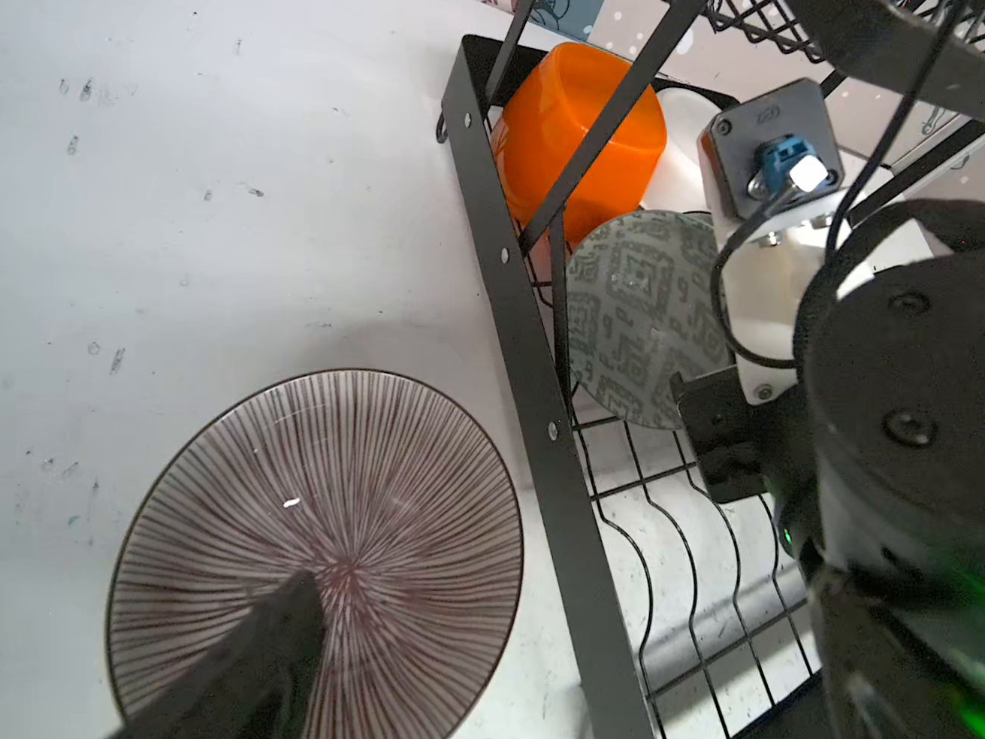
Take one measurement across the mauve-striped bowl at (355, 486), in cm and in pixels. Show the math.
True size ≈ 11.4 cm
Edge pixels: (139, 509), (514, 616)
Size in the image = √((514 − 139)² + (616 − 509)²) = 390 px
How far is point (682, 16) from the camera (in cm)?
16.9
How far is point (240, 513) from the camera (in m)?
0.179
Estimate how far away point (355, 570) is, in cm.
19.4
